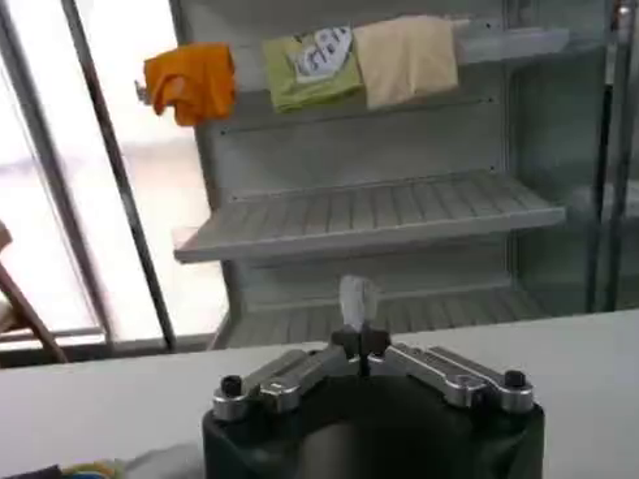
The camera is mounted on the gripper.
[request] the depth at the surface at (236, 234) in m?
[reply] About 1.086 m.
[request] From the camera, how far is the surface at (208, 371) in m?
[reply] About 0.455 m.
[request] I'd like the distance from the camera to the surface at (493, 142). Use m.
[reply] About 1.244 m.
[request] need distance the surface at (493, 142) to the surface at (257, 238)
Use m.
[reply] About 0.750 m.
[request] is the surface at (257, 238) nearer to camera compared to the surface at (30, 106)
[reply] Yep.
